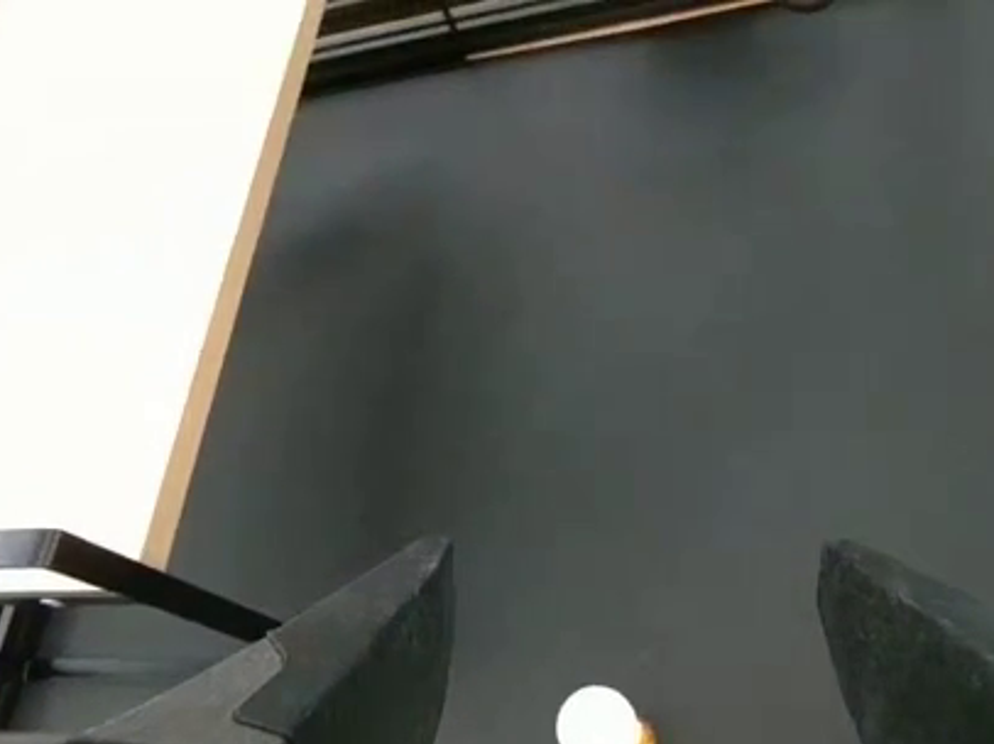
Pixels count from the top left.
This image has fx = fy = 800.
Prompt: how much further forward from the jaw tips to the small white-capped orange bottle at (603, 730)
Response: About 120 mm

